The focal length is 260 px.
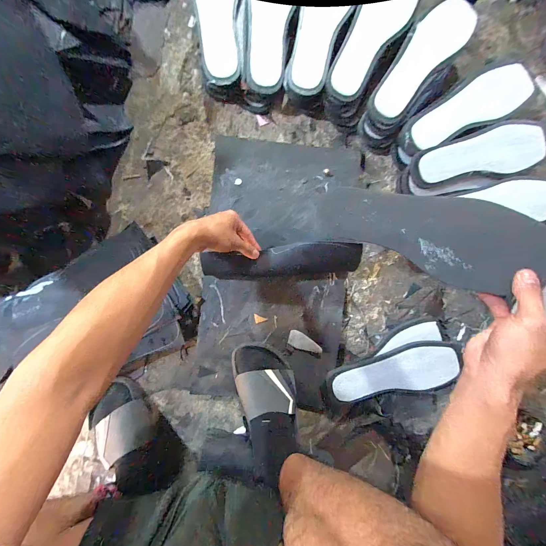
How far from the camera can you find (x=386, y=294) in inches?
21.54

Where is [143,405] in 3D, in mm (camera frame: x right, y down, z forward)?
(-251, 256, 495)

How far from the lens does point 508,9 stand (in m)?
0.56

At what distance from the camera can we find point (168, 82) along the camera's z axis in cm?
50.6

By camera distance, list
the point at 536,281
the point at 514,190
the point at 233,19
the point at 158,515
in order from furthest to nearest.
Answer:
the point at 514,190 > the point at 233,19 > the point at 158,515 > the point at 536,281

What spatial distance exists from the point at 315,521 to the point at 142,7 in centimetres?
81.3

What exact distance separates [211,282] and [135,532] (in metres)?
0.37

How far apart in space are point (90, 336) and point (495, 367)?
0.39m

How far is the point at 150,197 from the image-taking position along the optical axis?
0.52 metres

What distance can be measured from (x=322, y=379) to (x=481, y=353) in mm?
300

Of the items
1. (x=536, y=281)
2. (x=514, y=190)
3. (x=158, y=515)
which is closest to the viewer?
(x=536, y=281)

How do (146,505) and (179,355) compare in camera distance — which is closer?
(146,505)

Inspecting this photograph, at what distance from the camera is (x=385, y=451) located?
21.12 inches

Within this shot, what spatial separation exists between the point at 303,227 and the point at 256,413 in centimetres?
35.3

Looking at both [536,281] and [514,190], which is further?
[514,190]

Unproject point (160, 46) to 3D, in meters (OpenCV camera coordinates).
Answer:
(-0.219, -0.438, 0.506)

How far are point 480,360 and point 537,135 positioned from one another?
0.47 metres

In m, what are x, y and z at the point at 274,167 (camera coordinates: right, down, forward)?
(0.001, -0.213, 0.533)

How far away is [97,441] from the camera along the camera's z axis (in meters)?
0.46

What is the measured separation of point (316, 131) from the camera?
54.4 centimetres

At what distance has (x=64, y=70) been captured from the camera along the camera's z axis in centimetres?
41.1

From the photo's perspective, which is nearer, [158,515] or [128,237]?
[158,515]

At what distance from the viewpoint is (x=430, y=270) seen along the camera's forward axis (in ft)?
1.08
